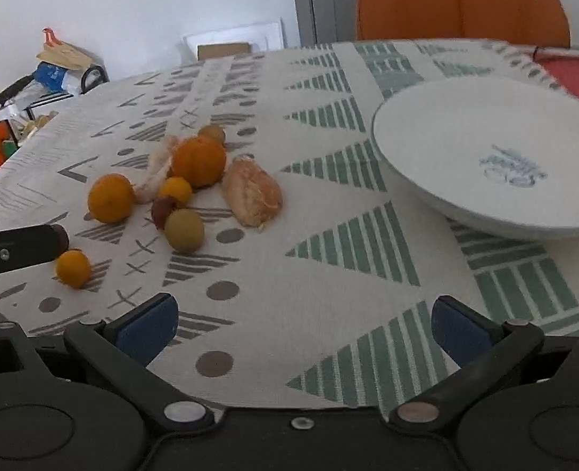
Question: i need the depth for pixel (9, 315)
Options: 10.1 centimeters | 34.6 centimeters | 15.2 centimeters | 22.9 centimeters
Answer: 22.9 centimeters

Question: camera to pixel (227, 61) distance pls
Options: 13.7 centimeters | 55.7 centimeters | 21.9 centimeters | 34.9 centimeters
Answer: 55.7 centimeters

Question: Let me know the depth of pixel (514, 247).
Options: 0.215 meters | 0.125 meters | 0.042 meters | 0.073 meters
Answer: 0.215 meters

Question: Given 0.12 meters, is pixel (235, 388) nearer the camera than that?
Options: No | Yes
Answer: No

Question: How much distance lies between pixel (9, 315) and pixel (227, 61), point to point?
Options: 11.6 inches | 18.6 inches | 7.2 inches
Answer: 18.6 inches

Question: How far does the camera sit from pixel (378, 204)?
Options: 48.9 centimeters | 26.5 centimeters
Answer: 26.5 centimeters

